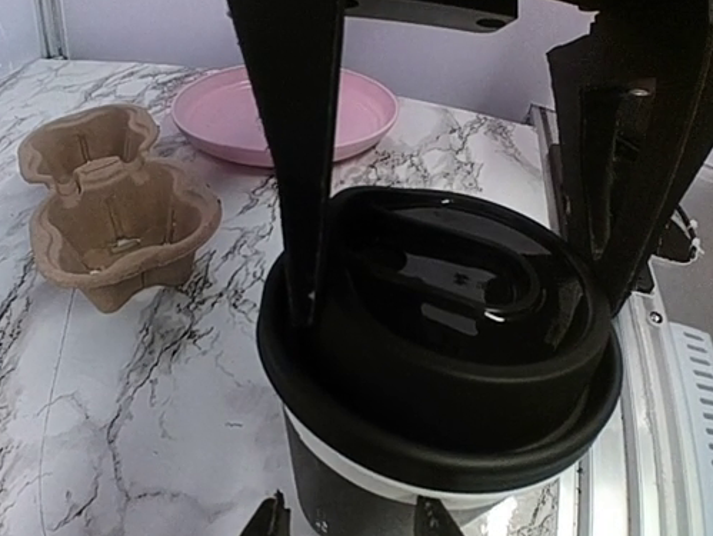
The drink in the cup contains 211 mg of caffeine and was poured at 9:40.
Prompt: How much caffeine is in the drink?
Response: 211 mg

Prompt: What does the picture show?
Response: A black gripper is positioned around a dark cup with a black lid, with a brown molded carrier and a pink plate behind it on a marble-patterned surface.

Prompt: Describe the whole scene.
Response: A dark cup with a glossy black lid fills the foreground, with black gripper fingers on either side of it. Behind it, a brown molded-pulp carrier and a round pink plate sit on a white marble-patterned surface. A pale wall runs along the back, and metal framing is visible on the right.

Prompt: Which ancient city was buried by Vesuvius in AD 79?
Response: Pompeii was buried by the eruption of Mount Vesuvius in AD 79.

Prompt: How far is the spot at pixel (209, 499) away from the cup at (442, 330)?
Response: About 5.5 inches apart.

Prompt: Which one's further back, the cup at (442, 330) or the spot at pixel (209, 499)?
Response: The spot at pixel (209, 499) is the farther one.

